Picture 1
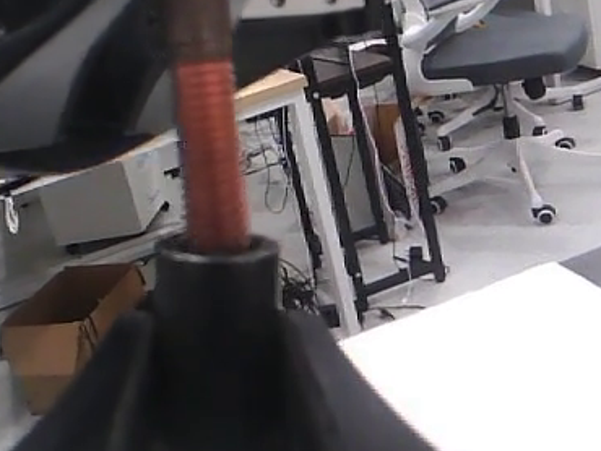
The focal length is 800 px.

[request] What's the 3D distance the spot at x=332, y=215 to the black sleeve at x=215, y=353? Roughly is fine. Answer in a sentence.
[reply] The 3D distance between the spot at x=332, y=215 and the black sleeve at x=215, y=353 comes to 195 cm.
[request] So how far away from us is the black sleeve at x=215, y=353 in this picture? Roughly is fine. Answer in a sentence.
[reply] The distance between the lens and the black sleeve at x=215, y=353 is 11 cm.
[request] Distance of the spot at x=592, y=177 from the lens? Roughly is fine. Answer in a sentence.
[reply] The depth at the spot at x=592, y=177 is 274 cm.
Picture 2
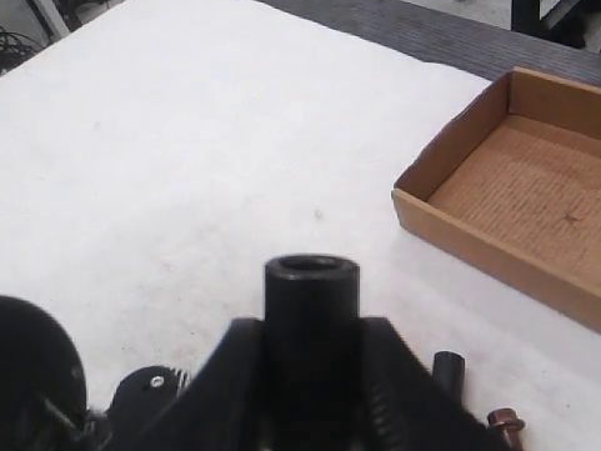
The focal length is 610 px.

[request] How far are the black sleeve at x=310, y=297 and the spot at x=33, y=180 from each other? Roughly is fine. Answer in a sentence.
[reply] The Euclidean distance from the black sleeve at x=310, y=297 to the spot at x=33, y=180 measures 54 cm.
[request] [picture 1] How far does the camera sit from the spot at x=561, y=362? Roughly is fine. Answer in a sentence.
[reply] The spot at x=561, y=362 has a depth from the camera of 68 cm.
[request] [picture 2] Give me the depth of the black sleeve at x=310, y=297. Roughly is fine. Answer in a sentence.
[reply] Measured from the camera, the black sleeve at x=310, y=297 is 10 cm away.
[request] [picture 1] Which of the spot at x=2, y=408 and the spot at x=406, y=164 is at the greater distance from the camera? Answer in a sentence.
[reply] Out of the spot at x=2, y=408 and the spot at x=406, y=164, the one further from the camera is the spot at x=406, y=164.
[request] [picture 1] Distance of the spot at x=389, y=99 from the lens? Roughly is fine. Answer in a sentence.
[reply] Looking through the camera, the spot at x=389, y=99 is about 261 cm away.
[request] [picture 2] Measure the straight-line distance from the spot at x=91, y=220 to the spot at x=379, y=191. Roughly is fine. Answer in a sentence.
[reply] In the real scene, the spot at x=91, y=220 and the spot at x=379, y=191 are separated by 24 cm, point to point.
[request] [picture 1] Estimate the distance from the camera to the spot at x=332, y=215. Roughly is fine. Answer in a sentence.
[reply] The spot at x=332, y=215 has a depth from the camera of 205 cm.
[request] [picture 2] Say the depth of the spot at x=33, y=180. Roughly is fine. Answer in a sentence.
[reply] The distance between the lens and the spot at x=33, y=180 is 58 cm.
